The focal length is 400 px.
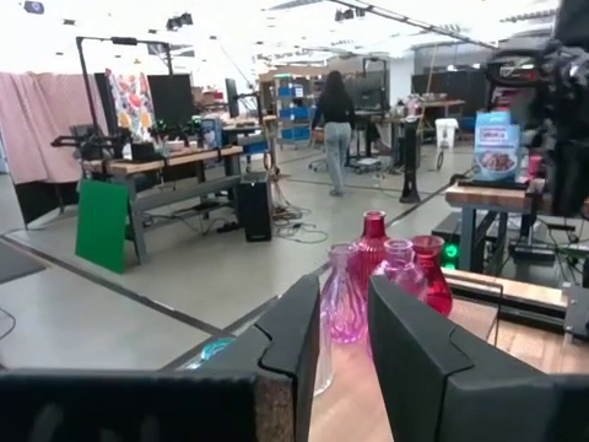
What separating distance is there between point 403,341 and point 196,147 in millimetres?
4194

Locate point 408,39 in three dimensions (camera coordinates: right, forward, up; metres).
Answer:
(1.611, 5.555, 2.561)

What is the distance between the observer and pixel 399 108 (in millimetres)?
5502

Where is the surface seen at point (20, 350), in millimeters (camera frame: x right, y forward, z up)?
(-1573, 2324, -745)

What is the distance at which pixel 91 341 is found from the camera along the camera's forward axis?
7.801ft

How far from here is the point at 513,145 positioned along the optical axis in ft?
5.643

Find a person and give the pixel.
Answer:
(336,113)

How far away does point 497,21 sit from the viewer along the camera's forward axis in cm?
539.6

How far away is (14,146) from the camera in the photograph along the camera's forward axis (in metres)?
4.404

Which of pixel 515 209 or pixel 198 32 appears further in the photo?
pixel 198 32

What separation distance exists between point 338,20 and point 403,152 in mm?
2129

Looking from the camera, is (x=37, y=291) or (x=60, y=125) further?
(x=60, y=125)

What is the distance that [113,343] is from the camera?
2346mm

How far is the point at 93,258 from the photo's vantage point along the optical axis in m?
3.589

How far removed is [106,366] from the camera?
2117 mm

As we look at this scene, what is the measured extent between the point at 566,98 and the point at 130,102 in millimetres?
3817

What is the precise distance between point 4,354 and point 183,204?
2800 mm

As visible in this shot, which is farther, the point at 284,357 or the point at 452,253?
the point at 452,253
